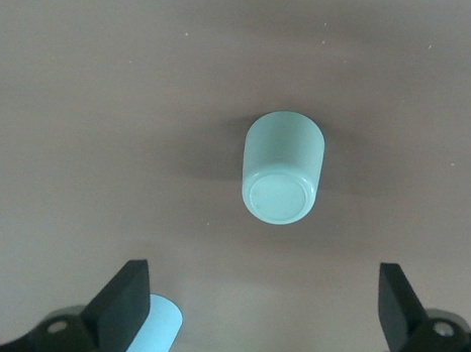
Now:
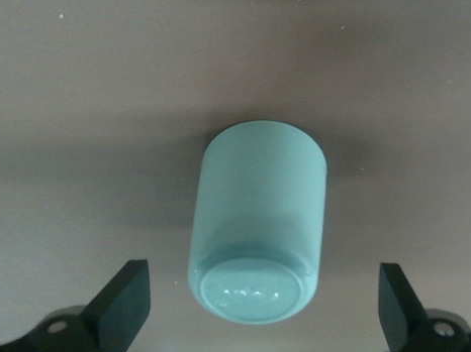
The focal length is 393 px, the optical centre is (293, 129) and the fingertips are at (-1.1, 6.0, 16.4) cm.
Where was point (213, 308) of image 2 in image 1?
[254, 207]
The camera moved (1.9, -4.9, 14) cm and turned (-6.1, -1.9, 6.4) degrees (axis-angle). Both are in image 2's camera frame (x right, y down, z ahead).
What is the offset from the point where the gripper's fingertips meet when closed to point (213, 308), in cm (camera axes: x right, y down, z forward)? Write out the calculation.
In image 1: (254, 207)
Lens distortion: small
With the camera's turn undone = (254, 207) rotated by (6.1, 1.9, -6.4) degrees = (274, 167)
Parallax in y = 167 - 308 = -141 px
Pixels from centre = 167 - 129 = 38 px
Depth = (focal length * move down - pixels from centre * move ahead) / parallax = (393 * (-4.9) - 38 * 14) / (-141) = (-1925.7 - 532) / (-141) = -2457.7 / (-141) = 17.4 cm
Right of the camera = (x - centre x) * depth / focal length = (213 - 293) * 17.4 / 393 = -3.5 cm
Down from the camera = (y - centre y) * depth / focal length = (308 - 129) * 17.4 / 393 = 7.9 cm
From the fingertips = (right, down, depth) - fingertips = (-3.5, 7.9, 17.4) - (-1.1, 6.0, 16.4) = (-2.4, 1.9, 1.0) cm
Would the fingertips close on that exact spot? no
